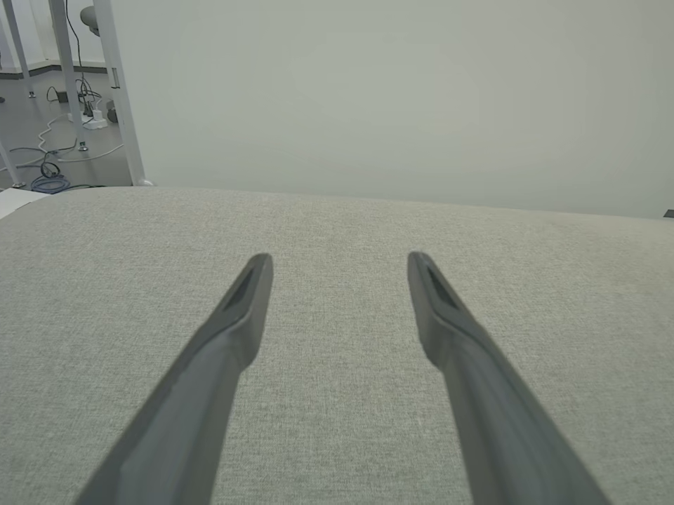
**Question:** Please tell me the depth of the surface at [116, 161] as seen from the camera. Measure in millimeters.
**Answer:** Somewhere near 1337 mm.

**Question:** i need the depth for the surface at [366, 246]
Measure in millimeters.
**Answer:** I'd estimate 357 mm.

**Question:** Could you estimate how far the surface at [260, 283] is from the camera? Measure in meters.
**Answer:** The depth is 0.091 m.

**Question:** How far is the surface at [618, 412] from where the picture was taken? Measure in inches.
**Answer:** Around 9.3 in.

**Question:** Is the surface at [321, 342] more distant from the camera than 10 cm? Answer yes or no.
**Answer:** Yes.

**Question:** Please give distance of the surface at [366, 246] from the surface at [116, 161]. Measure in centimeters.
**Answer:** Close to 139.8 cm.

